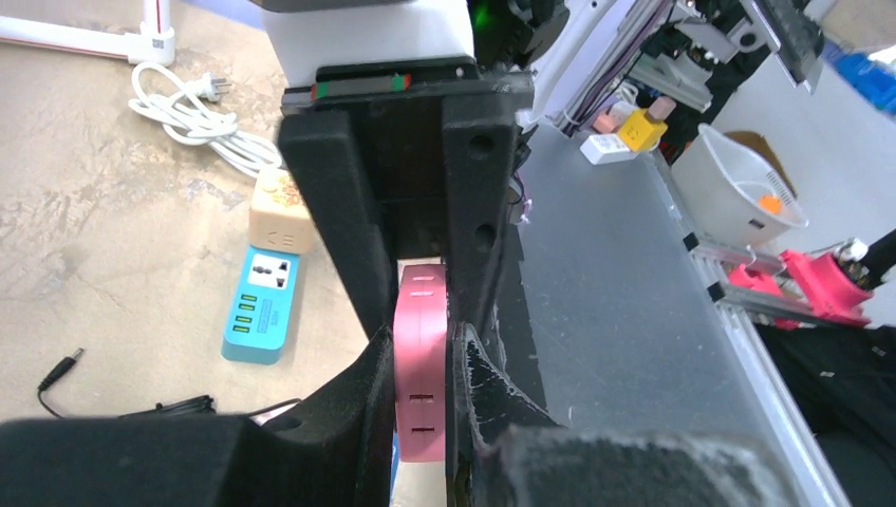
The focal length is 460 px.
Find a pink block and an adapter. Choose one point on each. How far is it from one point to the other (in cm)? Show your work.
Pink block: at (421, 308), depth ≈ 14.1 cm
Adapter: at (256, 332), depth ≈ 38.6 cm
Offset in the image plane ≈ 16.6 cm
Depth offset = 38.6 − 14.1 = 24.5 cm
Distance = √(offset in the image plane² + depth offset²) = √(16.6² + 24.5²) = 29.6 cm
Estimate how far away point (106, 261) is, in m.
0.395
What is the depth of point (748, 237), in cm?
114.6
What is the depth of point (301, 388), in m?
0.405
